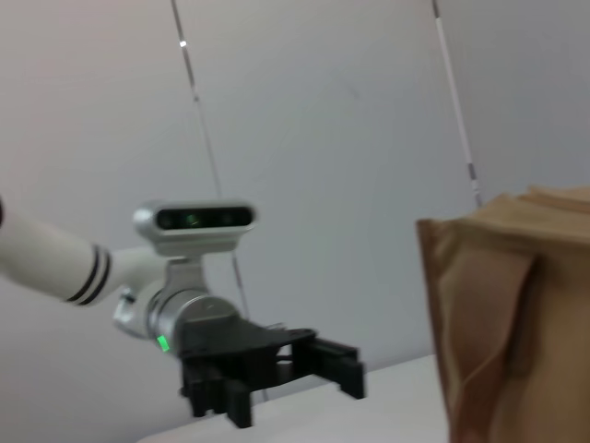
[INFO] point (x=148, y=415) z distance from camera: 78 centimeters
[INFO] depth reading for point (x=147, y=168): 79 centimeters
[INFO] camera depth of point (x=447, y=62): 90 centimeters
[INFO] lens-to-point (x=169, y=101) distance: 80 centimeters
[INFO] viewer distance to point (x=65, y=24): 77 centimeters
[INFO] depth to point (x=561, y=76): 69 centimeters
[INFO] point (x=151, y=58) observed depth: 80 centimeters
